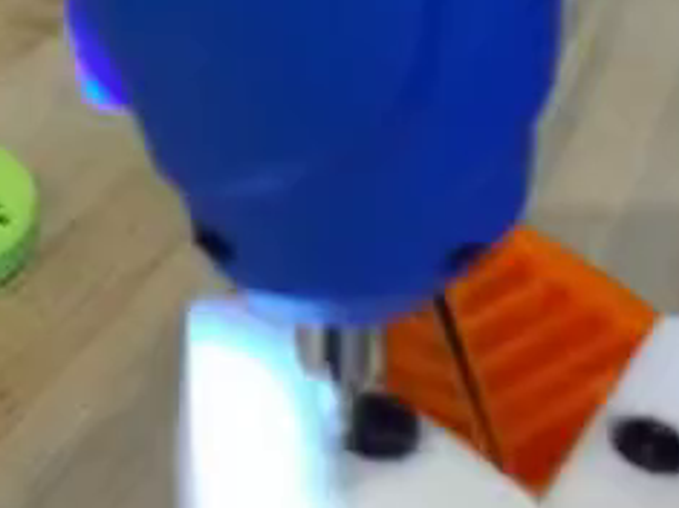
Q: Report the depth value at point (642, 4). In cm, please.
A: I'd estimate 66.6 cm.
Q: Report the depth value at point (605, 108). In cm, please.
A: I'd estimate 56.7 cm.
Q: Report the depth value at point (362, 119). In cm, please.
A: I'd estimate 10.8 cm.
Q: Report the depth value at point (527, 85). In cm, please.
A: I'd estimate 11.8 cm.
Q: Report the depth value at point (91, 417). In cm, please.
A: I'd estimate 35.2 cm.
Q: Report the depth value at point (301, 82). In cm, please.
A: I'd estimate 10.6 cm.
